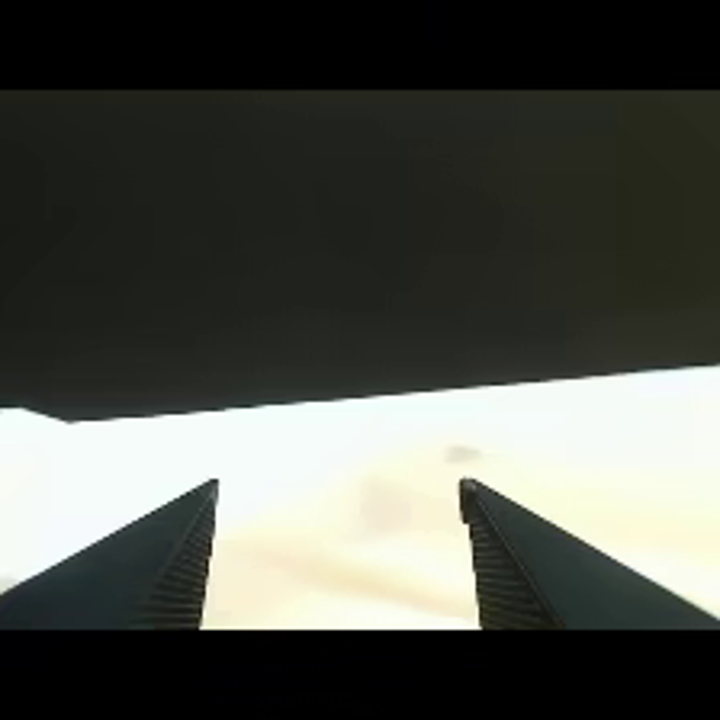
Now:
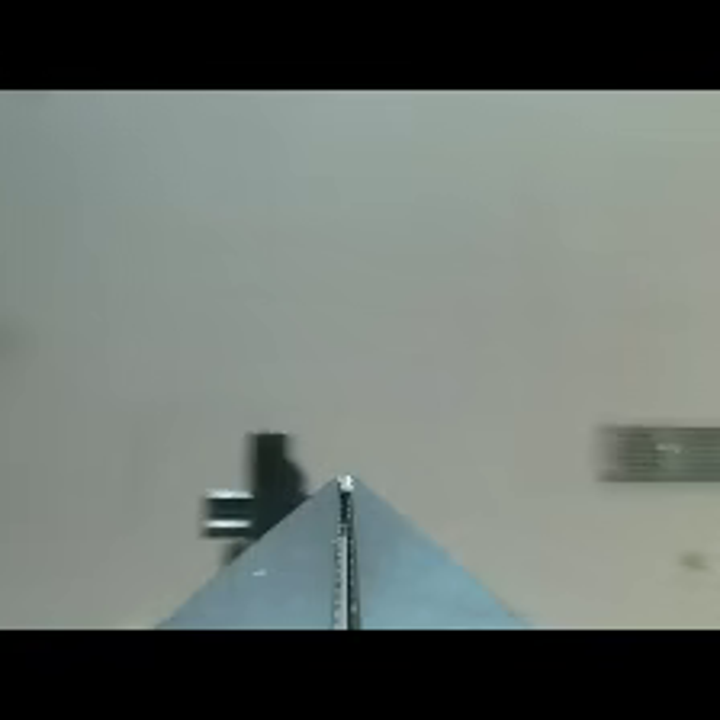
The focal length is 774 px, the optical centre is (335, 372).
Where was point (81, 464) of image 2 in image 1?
out of view
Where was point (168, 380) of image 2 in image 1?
out of view
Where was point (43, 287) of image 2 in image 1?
out of view
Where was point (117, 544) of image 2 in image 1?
out of view
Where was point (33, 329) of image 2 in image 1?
out of view
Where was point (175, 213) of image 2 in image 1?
out of view
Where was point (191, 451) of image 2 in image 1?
out of view
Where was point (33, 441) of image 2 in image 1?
out of view
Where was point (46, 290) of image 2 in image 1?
out of view
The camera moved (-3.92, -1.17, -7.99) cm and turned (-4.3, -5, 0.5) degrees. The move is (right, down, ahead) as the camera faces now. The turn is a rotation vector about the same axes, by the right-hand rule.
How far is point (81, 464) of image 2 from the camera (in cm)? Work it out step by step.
In image 1: out of view, so can't triangulate
Estimated depth ≈ 41.1 cm
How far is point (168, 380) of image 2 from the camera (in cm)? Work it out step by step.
In image 1: out of view, so can't triangulate
Estimated depth ≈ 41.9 cm
